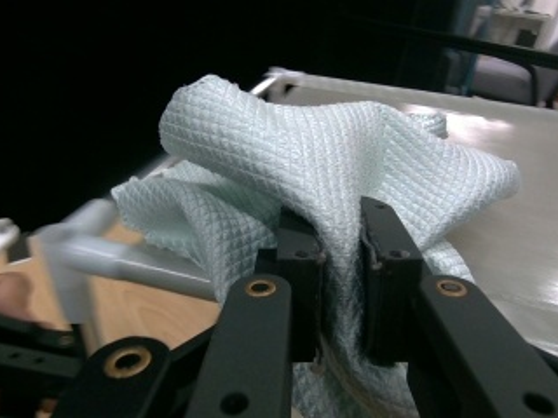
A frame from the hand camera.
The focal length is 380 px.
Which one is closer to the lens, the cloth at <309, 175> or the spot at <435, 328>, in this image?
The spot at <435, 328>, I think.
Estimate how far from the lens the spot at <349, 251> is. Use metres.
The depth is 0.084 metres.
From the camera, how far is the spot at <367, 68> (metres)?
Roughly 1.492 metres.
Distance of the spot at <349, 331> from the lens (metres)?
It's about 0.080 metres away.
